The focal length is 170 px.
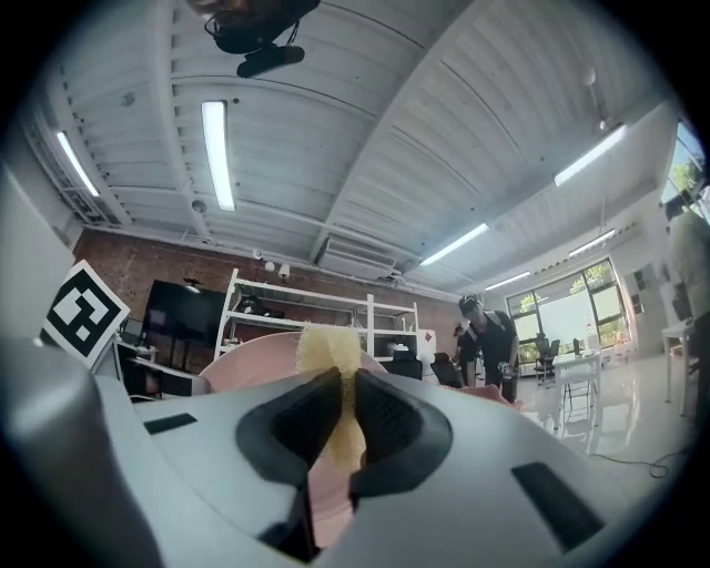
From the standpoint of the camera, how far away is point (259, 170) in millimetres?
1524

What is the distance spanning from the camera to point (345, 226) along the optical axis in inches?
97.46

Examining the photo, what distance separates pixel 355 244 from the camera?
2.666m

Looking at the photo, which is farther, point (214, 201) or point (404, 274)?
point (404, 274)

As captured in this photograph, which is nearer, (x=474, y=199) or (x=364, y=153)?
(x=364, y=153)

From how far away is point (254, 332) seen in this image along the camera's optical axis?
90.81 inches

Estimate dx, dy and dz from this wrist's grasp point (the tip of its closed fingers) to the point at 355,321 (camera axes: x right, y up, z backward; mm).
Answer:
(95, -552, -2874)

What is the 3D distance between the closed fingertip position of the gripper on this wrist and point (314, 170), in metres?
2.039

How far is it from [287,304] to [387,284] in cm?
211.0

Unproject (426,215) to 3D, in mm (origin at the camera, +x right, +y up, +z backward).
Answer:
(1080, 1026, -2152)

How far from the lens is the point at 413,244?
2807 millimetres

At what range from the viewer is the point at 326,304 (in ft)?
8.810

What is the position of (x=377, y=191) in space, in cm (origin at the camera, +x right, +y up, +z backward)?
(32.9, 117.1, -185.0)

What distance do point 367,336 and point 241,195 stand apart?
105.09 inches

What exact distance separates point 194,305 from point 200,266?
35.09 inches

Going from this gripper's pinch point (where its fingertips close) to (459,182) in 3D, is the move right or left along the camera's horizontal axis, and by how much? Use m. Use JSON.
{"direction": "right", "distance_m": 1.297}

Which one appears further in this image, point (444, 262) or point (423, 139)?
point (444, 262)

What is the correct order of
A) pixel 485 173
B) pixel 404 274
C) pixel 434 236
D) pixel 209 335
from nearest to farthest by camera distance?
pixel 485 173 < pixel 209 335 < pixel 434 236 < pixel 404 274

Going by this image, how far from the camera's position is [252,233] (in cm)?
257.1

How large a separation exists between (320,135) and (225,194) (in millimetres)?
1129

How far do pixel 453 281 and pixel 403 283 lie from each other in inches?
67.68

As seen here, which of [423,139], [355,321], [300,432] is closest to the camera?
[300,432]

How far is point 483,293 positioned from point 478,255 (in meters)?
2.745

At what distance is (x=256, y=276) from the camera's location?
2581 mm

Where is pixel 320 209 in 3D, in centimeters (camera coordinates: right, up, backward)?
(-41.6, 107.2, -213.3)

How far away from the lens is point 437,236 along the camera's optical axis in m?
2.545

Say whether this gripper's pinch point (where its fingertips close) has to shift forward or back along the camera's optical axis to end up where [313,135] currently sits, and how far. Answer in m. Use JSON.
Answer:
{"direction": "forward", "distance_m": 1.127}
